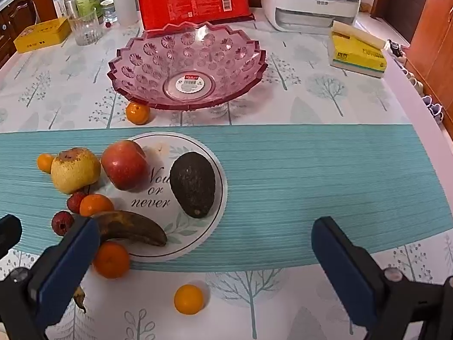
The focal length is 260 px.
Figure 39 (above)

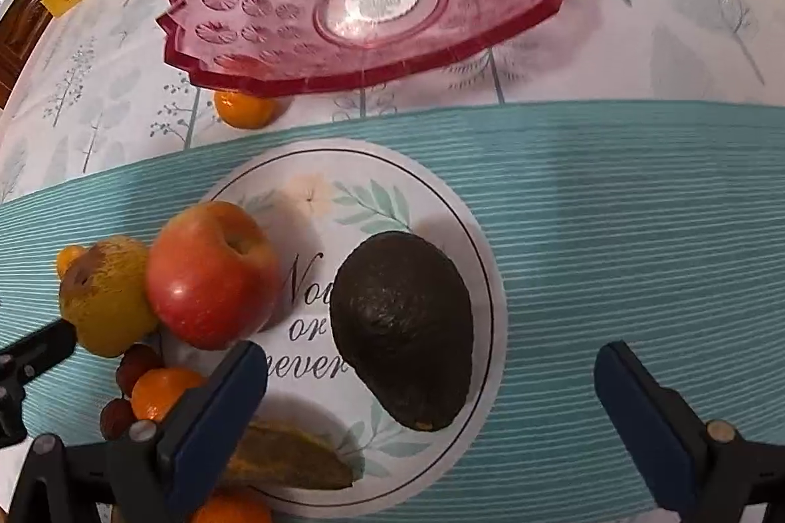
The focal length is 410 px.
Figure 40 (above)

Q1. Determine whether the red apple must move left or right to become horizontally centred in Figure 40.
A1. right

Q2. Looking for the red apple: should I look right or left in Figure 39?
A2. left

